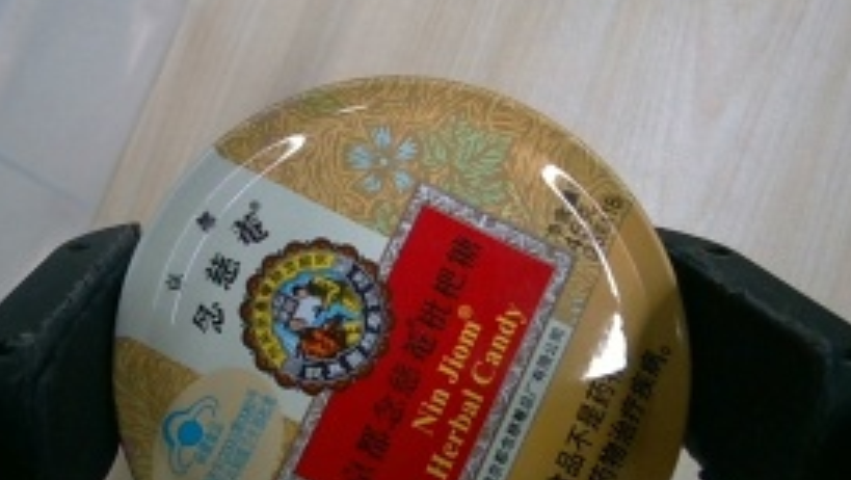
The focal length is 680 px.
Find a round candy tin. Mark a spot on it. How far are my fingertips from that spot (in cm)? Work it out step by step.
Where the fingertips would meet: pixel (385, 269), depth: about 11.4 cm
Round candy tin: pixel (403, 356), depth: about 7.8 cm
Forward = object depth - fingertip depth = 7.8 - 11.4 = -3.6 cm
Right of the fingertips: about -0.1 cm
Down from the fingertips: about 0.8 cm
Distance = sqrt(forward^2 + right^2 + down^2) = sqrt((-3.6)^2 + (-0.1)^2 + 0.8^2) = 3.7 cm
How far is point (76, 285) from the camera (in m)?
0.079
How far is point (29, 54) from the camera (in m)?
0.205
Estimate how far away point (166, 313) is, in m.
0.080
